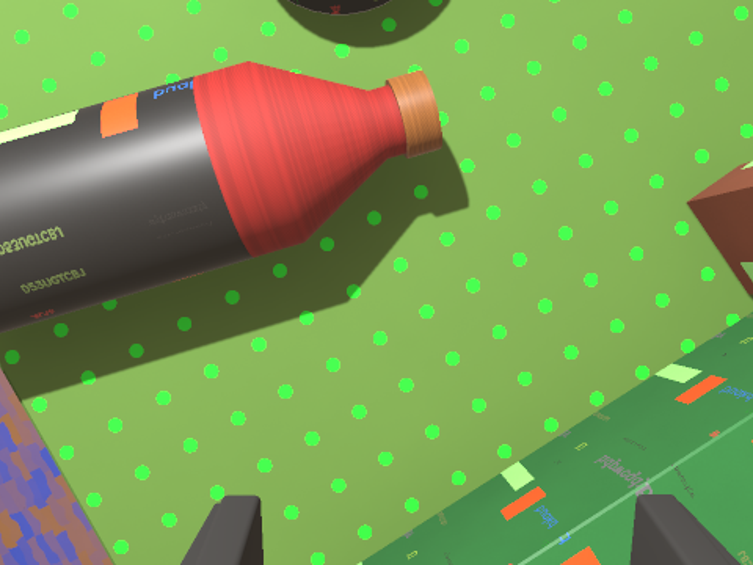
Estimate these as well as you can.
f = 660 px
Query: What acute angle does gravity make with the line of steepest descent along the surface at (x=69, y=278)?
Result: 42°
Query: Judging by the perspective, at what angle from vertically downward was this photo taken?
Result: 3°
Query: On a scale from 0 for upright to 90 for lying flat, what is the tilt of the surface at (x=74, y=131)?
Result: 54°
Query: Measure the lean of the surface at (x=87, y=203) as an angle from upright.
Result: 81°
